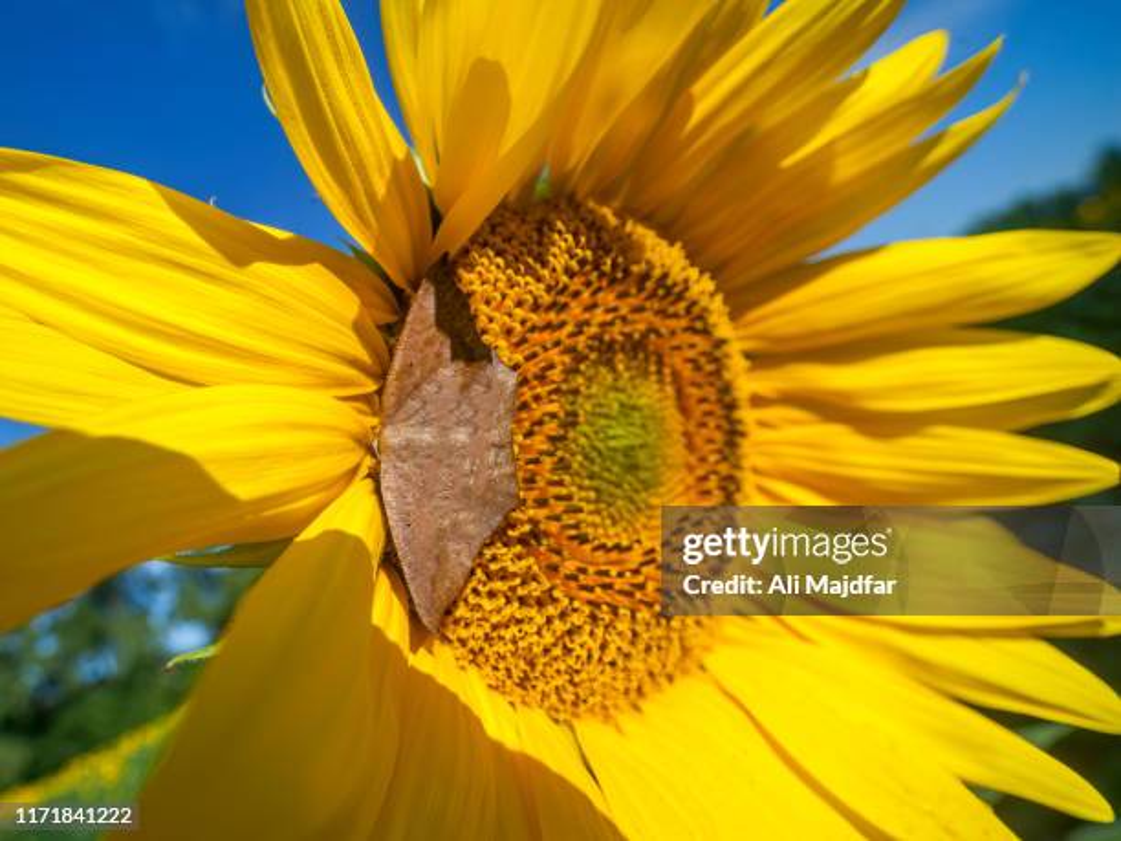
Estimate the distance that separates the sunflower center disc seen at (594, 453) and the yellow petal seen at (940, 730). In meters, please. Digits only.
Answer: 0.070
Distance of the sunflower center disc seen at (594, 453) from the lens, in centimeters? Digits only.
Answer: 20.6
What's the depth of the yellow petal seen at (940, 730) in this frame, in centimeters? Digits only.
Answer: 21.2
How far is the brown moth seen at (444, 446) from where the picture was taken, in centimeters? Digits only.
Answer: 17.5
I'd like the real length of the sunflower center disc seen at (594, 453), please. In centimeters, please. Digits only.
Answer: 7.6
